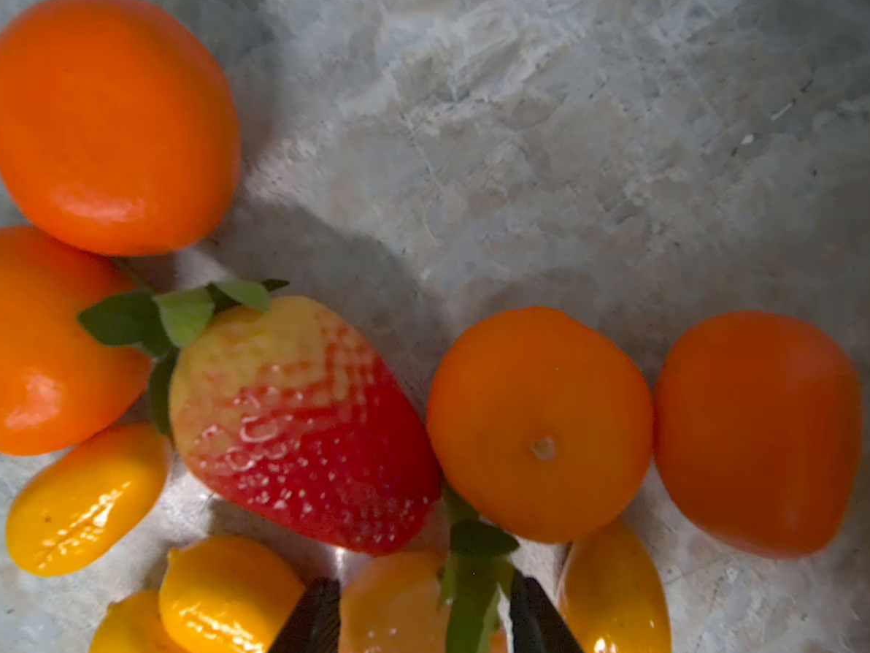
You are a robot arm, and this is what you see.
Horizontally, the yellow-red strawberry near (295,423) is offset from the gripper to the left.
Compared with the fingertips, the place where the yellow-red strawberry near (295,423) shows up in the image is higher.
